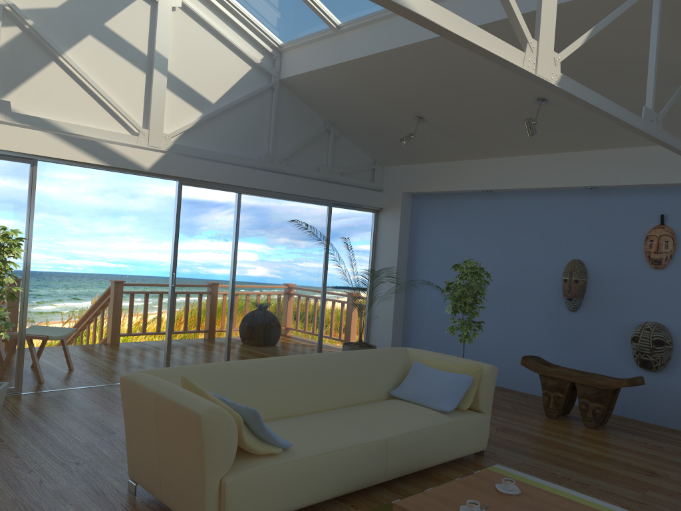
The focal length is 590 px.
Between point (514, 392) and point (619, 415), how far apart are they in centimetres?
107

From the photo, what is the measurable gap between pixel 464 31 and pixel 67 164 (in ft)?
13.2

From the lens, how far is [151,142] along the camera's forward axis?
5573 millimetres

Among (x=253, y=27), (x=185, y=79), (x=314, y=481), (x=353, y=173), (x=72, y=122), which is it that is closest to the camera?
(x=314, y=481)

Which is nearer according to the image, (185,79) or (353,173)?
(185,79)

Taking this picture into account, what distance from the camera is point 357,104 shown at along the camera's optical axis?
6498 mm

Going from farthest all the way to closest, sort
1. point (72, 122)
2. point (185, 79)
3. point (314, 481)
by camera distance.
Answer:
point (185, 79), point (72, 122), point (314, 481)

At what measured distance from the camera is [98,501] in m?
3.06

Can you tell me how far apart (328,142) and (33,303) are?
7181mm

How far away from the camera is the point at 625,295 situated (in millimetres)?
5691

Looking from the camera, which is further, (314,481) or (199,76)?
(199,76)

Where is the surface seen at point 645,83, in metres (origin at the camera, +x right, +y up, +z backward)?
(2.41, 1.36, -4.66)

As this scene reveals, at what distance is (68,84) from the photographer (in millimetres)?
5103

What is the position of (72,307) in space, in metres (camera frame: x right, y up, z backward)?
(-5.20, -1.01, -11.43)

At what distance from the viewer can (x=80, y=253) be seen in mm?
11483

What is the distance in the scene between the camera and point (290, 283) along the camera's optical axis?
6.85m

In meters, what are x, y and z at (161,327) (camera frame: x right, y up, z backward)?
(-3.70, -1.48, -12.22)

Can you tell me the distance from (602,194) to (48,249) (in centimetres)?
971

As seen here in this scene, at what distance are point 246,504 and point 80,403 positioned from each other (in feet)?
8.74

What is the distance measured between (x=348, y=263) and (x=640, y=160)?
11.6ft

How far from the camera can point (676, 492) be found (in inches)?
148

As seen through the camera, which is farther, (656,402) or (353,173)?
(353,173)

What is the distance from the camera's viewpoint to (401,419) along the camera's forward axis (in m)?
3.70
